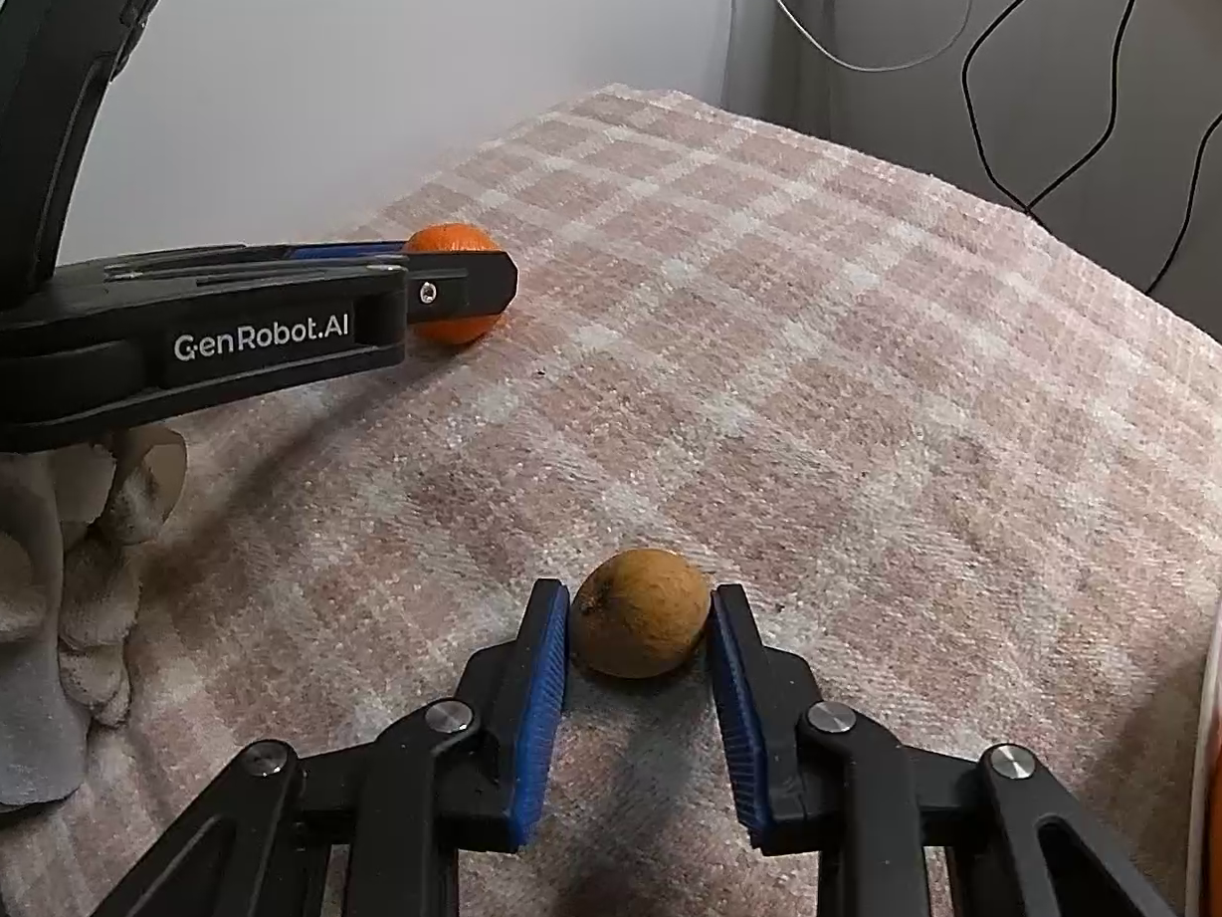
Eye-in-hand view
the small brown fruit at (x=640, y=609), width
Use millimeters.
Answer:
25 mm.
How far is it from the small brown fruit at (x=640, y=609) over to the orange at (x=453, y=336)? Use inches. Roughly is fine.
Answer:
4 in.
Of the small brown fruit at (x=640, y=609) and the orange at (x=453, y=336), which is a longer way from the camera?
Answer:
The orange.
